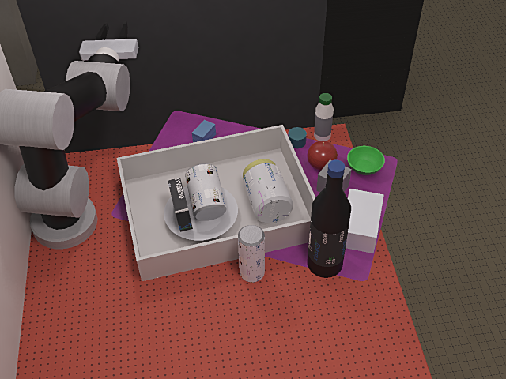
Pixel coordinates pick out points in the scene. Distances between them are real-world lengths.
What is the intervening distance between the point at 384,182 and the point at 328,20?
45.83 inches

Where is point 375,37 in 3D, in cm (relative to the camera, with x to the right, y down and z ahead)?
(48.7, -60.7, 261.7)

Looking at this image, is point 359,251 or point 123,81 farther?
point 123,81

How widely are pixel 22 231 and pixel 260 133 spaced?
0.582m

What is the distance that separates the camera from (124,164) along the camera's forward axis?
1.524 metres

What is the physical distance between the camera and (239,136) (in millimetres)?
1558

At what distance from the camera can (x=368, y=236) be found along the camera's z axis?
1376 millimetres

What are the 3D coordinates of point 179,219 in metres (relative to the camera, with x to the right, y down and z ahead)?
(-0.158, 0.065, 1.400)

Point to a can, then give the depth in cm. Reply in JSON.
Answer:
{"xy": [251, 253], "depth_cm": 128.8}

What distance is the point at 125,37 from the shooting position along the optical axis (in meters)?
1.649

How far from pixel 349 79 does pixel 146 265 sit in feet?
5.478

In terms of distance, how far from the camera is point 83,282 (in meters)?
1.377

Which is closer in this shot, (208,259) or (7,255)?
(7,255)

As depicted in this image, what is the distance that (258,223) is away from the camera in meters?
1.471

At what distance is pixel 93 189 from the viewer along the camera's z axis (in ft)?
5.085

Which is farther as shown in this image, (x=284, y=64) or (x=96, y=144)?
(x=96, y=144)

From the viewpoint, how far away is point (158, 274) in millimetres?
1374

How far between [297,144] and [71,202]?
0.571m
